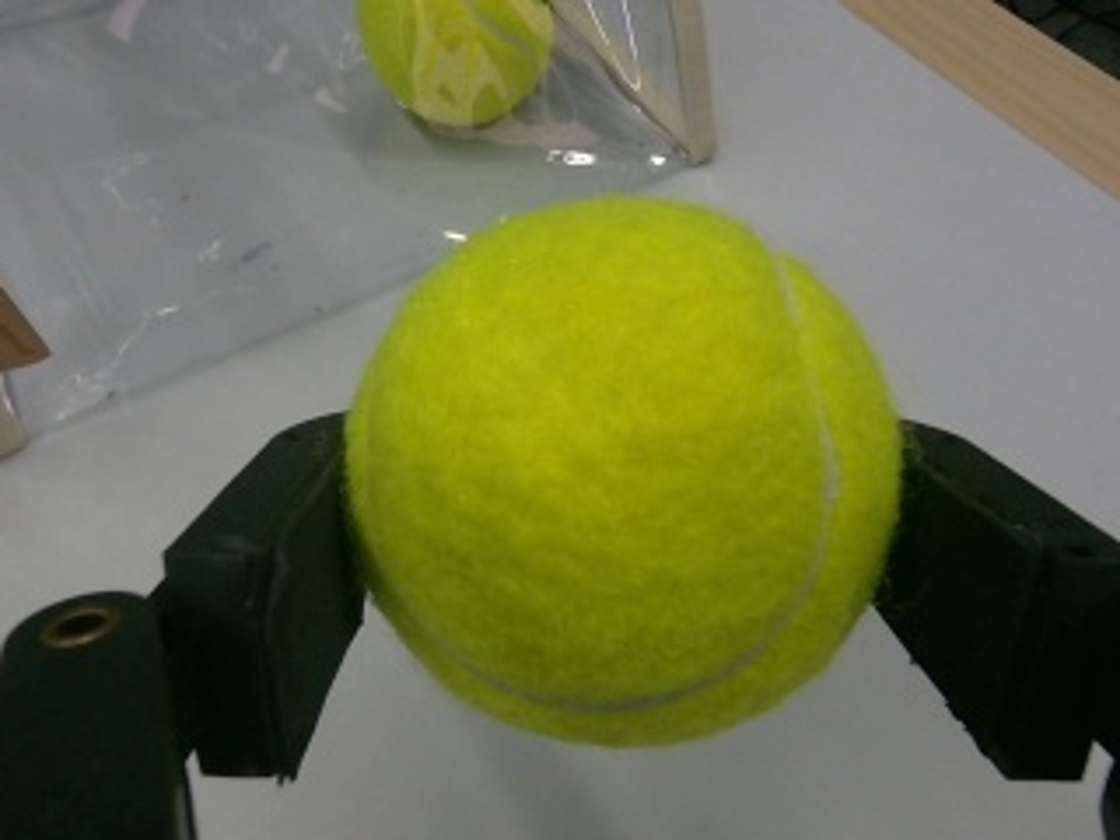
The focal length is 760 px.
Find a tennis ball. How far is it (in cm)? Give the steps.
Position in the image: (460, 50)
Opposite edges: (372, 63), (544, 63)
Size in the image = 544 − 372 = 172 px
Physical size ≈ 5.8 cm
Depth = focal length × physical size / size in the image = 760 × 5.8 / 172 = 25.6 cm
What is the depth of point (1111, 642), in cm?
6.5
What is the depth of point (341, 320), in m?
0.236
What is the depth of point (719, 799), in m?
0.172
